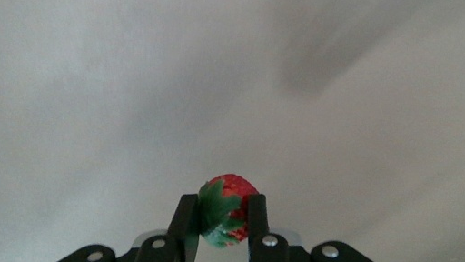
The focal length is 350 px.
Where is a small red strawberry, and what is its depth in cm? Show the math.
Location: (222, 197)
Edge pixels: (215, 246), (233, 174)
Span in the image = sqrt((233 - 215)^2 + (246 - 174)^2) = 74 px
True span: about 3.4 cm
Distance = focal length * true span / span in the image = 350 * 3.4 / 74 = 16.1 cm
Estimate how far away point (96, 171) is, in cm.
27.7
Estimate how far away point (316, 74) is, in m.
0.234
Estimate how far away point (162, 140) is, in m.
0.262
